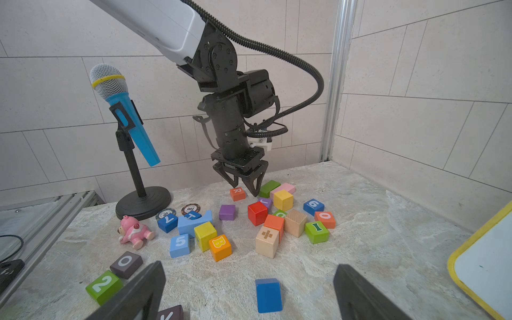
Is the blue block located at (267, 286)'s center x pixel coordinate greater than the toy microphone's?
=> yes
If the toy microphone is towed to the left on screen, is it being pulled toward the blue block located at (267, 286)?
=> no
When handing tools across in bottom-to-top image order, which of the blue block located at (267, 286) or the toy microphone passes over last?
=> the toy microphone
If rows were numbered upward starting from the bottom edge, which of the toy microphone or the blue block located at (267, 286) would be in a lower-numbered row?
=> the blue block
